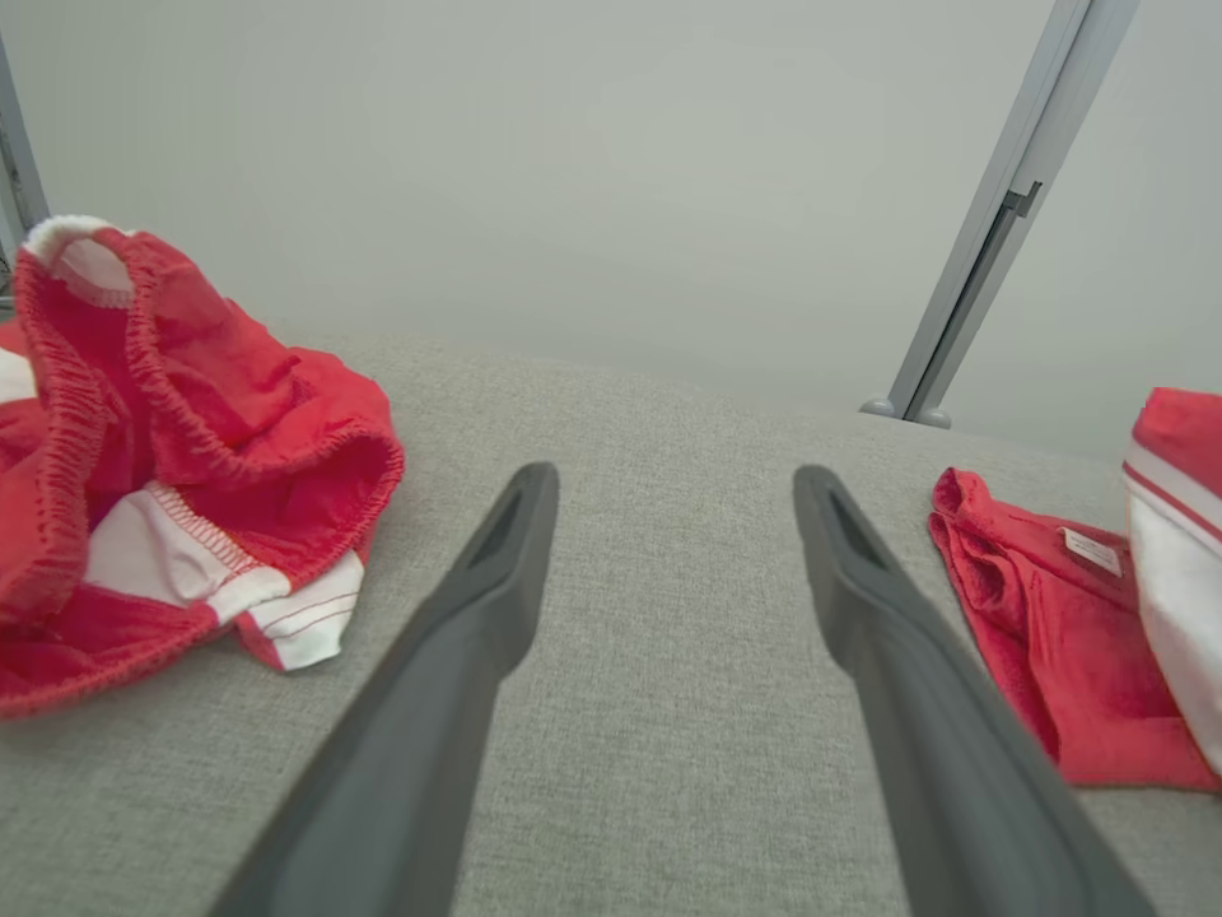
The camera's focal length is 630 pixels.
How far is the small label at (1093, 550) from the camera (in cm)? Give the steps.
Physical size: about 3.0 cm
Endpoints: (1063, 534), (1120, 566)
Size in the image = sqrt((1120 - 1063)^2 + (566 - 534)^2) = 65 px
Depth = focal length * physical size / size in the image = 630 * 3.0 / 65 = 29.1 cm
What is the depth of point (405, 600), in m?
0.225
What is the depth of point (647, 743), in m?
0.199
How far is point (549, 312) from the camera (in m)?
0.699
